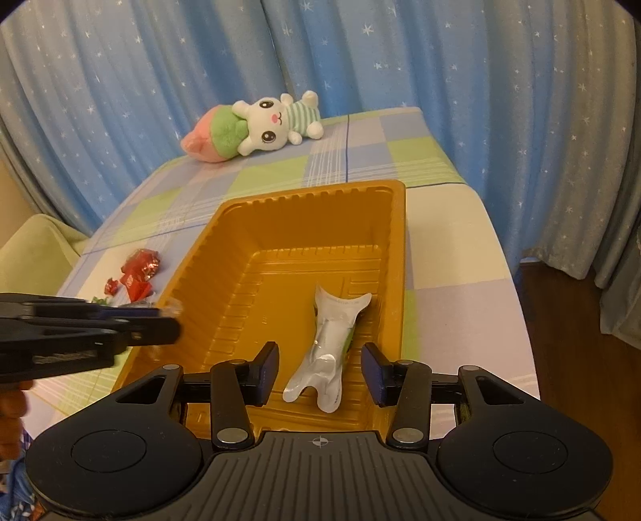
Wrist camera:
1. Nearer to camera: pixel column 66, row 227, or the silver-and-green snack pouch seen at column 329, row 348?
The silver-and-green snack pouch seen at column 329, row 348
2. please estimate depth for pixel column 305, row 196
[centimeters]
31.2 centimetres
3. From the camera, how far is pixel column 231, row 216 in centimeters?
34.2 centimetres
